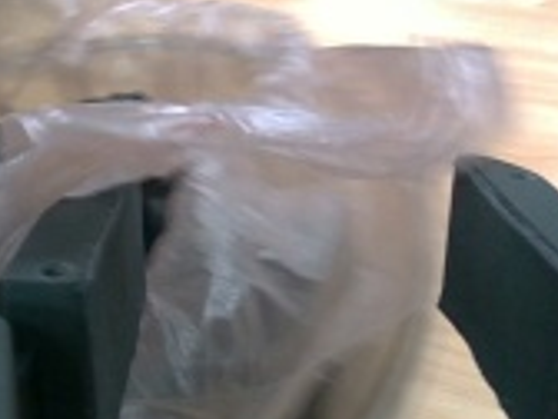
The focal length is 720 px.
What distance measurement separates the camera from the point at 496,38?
1.555 feet

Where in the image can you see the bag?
(97, 147)

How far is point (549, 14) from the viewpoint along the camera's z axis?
0.487 meters

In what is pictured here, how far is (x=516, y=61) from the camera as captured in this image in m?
0.453

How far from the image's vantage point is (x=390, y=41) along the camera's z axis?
0.487 m

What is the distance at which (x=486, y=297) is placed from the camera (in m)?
0.094

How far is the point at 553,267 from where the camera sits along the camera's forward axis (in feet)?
0.257

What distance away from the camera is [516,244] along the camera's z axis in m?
0.086

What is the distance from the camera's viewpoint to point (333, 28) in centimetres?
50.8
